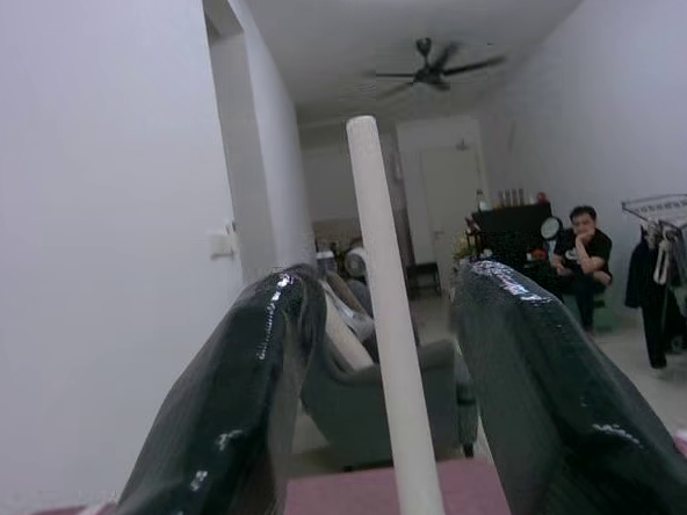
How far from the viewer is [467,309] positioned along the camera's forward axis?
0.306 ft

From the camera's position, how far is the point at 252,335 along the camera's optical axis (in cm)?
6.9

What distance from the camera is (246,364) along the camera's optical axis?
2.55 inches

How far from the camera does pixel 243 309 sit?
75 mm

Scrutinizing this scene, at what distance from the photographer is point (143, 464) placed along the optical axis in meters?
0.063

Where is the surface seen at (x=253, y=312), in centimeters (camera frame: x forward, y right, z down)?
(7.4, -1.4, 0.8)

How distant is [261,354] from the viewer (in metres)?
0.067

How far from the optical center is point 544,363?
65 millimetres

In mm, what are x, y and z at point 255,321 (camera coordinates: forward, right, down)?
(72, -13, 10)

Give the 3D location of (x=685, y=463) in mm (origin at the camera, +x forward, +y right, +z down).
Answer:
(59, 43, 26)

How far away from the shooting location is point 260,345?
0.068 m

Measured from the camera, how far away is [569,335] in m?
0.067
